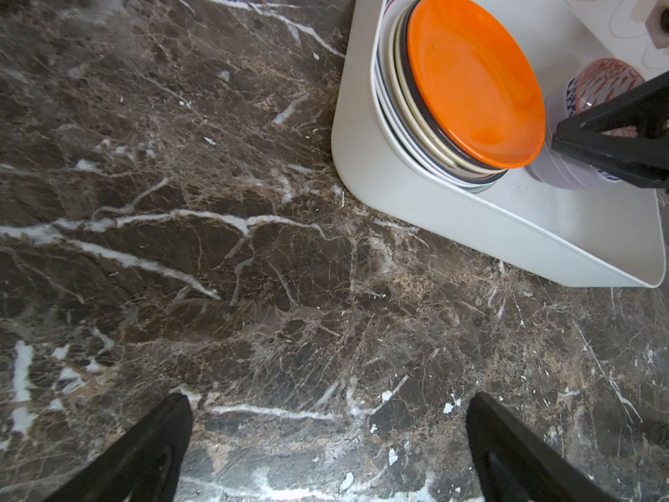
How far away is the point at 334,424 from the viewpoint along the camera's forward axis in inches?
7.62

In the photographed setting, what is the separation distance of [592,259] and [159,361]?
1.038 ft

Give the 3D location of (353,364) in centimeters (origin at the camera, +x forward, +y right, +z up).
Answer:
(20.7, 1.3, -7.7)

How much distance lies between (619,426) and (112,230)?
54.9cm

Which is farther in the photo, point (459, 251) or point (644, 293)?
point (644, 293)

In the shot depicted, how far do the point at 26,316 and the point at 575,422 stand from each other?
470mm

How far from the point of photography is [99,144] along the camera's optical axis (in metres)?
0.16

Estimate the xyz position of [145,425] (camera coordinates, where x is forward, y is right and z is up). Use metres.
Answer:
(0.076, -0.052, -0.045)

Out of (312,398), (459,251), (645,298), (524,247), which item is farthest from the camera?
(645,298)

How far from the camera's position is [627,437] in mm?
352

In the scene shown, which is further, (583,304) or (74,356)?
(583,304)

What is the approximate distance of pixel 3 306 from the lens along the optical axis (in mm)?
131

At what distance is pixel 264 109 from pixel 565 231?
385mm

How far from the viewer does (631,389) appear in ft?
1.23

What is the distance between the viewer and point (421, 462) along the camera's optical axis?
0.22 m

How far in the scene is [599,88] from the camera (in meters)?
0.29

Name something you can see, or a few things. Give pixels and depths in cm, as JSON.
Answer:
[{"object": "pale lavender bowl", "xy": [555, 172], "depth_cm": 30.8}]

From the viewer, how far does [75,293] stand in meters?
0.14
